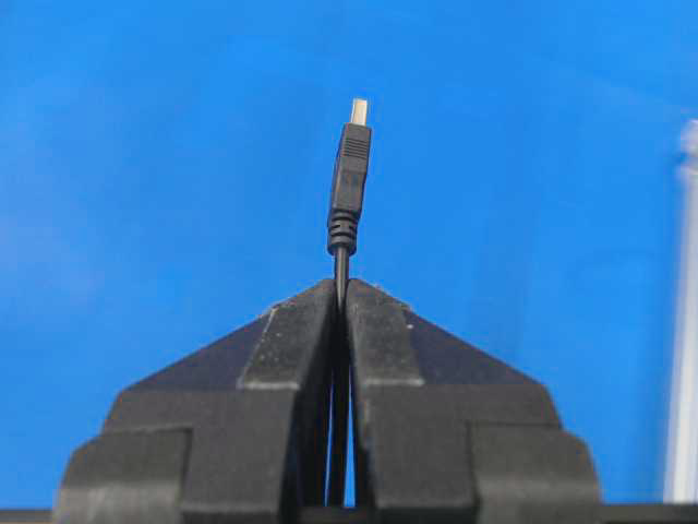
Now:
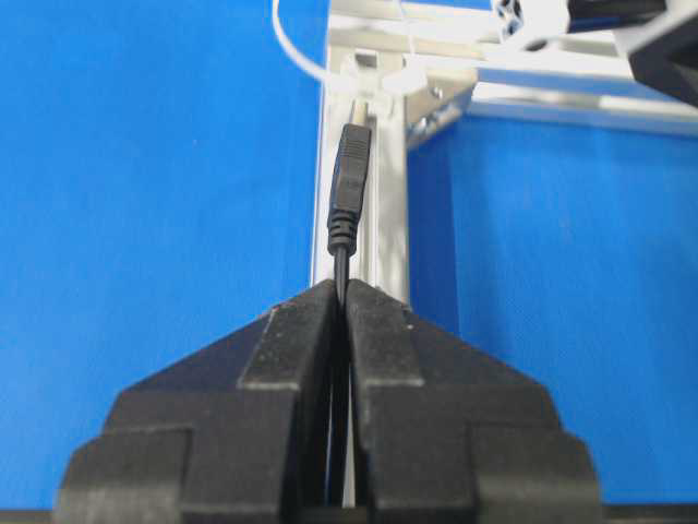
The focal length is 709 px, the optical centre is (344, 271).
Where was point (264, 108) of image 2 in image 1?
[621, 181]
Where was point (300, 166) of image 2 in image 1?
[655, 243]
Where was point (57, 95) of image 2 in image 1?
[436, 137]
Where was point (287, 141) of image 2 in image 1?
[642, 217]
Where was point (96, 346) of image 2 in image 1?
hidden
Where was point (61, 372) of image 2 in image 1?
hidden
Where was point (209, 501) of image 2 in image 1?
on the gripper
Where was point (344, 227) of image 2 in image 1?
moved
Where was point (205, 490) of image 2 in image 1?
on the gripper
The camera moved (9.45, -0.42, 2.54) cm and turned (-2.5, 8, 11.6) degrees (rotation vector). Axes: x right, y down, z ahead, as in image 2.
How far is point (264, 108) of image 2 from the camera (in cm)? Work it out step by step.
In image 1: (621, 181)
Lens distortion: small
Without the rotation = (621, 181) rotated by (2.5, -8, -11.6) degrees = (489, 111)
Shift in x = 489 - 264 = 225 px
Pixels from centre = 489 - 344 = 145 px
Depth = (focal length * move right - pixels from centre * move ahead) / shift = (709 * 9.45 - 145 * 2.54) / 225 = (6700.05 - 368.3) / 225 = 6331.75 / 225 = 28.1 cm
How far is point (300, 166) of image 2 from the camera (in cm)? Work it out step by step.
In image 1: (655, 243)
Lens distortion: small
Without the rotation = (655, 243) rotated by (2.5, -8, -11.6) degrees = (530, 165)
Shift in x = 530 - 300 = 230 px
Pixels from centre = 530 - 344 = 186 px
Depth = (focal length * move right - pixels from centre * move ahead) / shift = (709 * 9.45 - 186 * 2.54) / 230 = (6700.05 - 472.44) / 230 = 6227.61 / 230 = 27.1 cm
